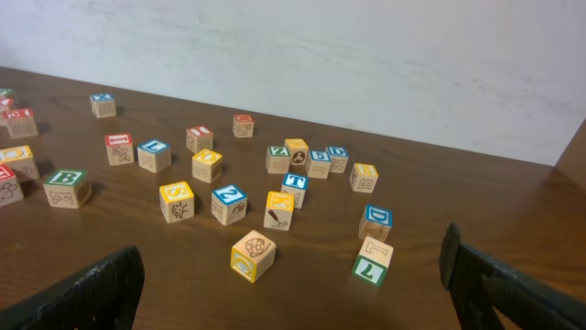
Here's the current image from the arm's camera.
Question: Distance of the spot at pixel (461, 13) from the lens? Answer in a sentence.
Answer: The camera is 505 millimetres from the spot at pixel (461, 13).

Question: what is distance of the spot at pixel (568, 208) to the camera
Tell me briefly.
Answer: Close to 498 millimetres.

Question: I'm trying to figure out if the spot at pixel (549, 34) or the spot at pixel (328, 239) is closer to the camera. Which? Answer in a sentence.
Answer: The spot at pixel (328, 239) is nearer.

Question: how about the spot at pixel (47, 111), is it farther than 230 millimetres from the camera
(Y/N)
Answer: Y

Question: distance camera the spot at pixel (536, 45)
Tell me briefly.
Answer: Close to 523 millimetres.

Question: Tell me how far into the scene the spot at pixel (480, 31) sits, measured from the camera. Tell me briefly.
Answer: 517 millimetres, roughly.

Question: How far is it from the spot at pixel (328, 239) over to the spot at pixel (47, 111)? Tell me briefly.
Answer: Approximately 492 millimetres.

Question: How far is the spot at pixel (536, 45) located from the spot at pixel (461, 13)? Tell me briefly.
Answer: Looks like 153 millimetres.

